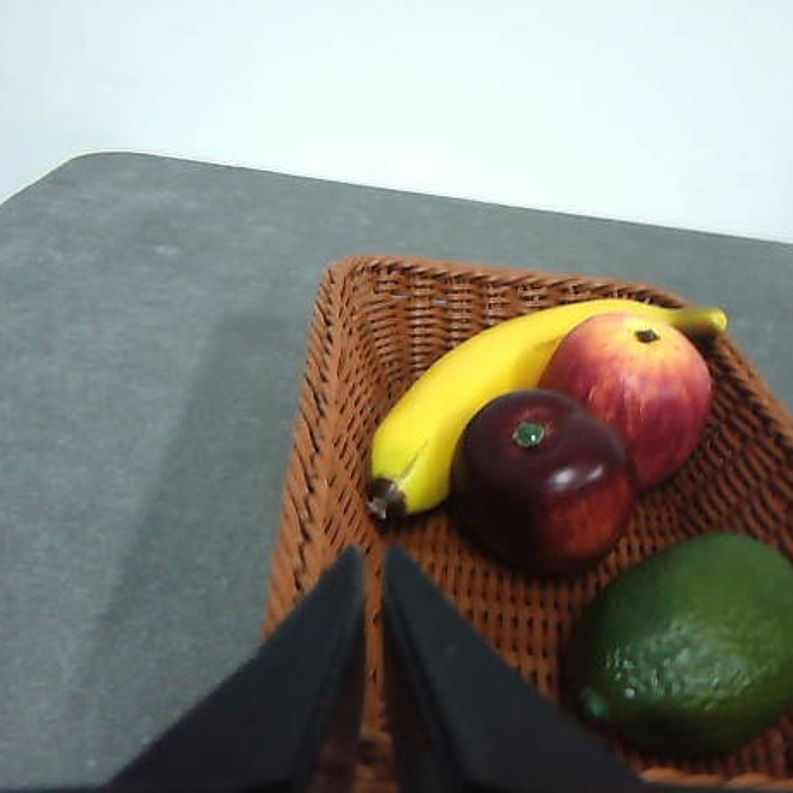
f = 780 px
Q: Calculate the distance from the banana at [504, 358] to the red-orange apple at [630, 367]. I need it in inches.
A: About 2.2 inches.
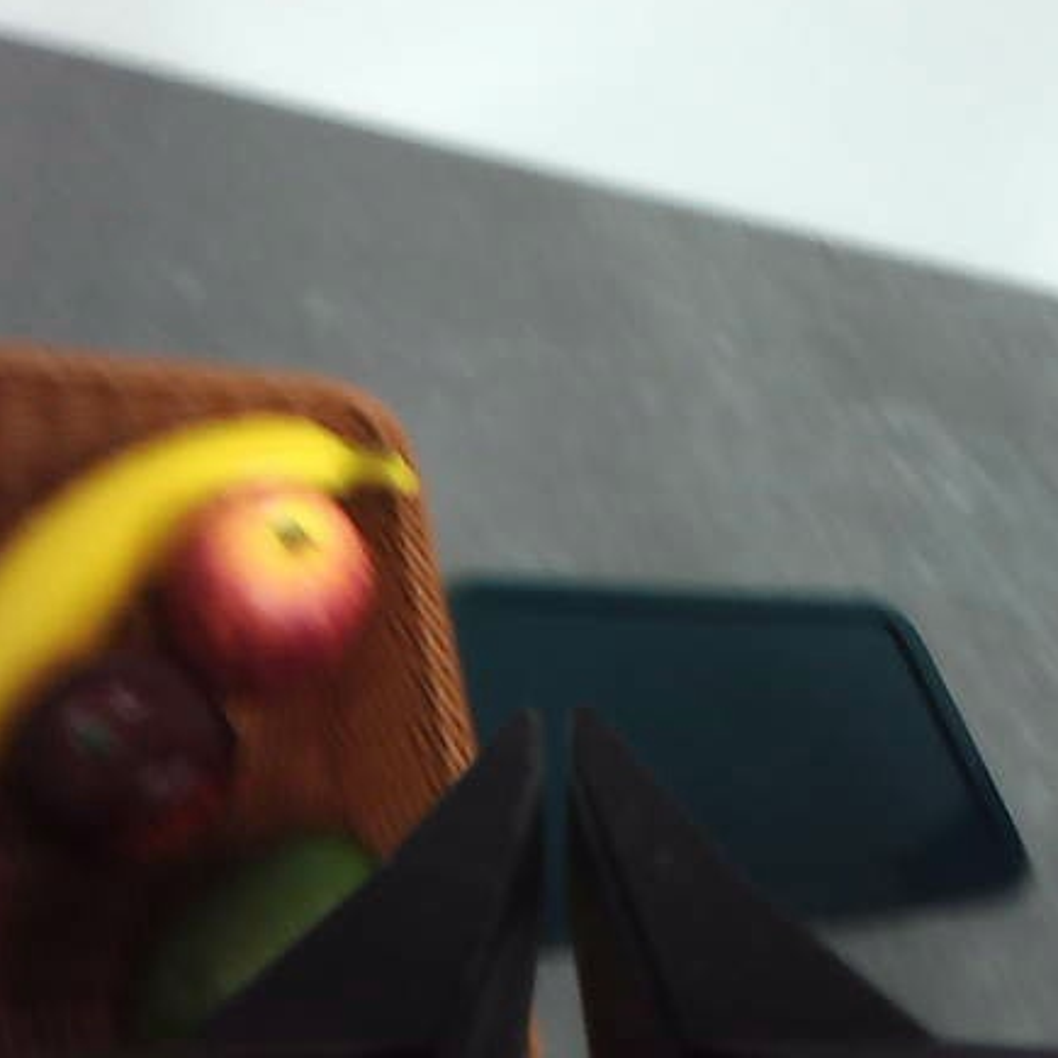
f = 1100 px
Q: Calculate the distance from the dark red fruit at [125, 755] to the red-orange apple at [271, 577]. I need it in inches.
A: About 2.9 inches.
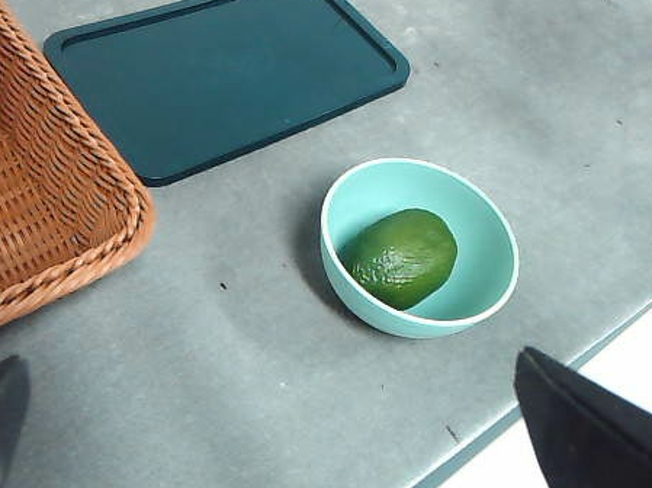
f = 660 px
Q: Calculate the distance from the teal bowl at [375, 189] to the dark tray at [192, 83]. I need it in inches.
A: About 6.8 inches.
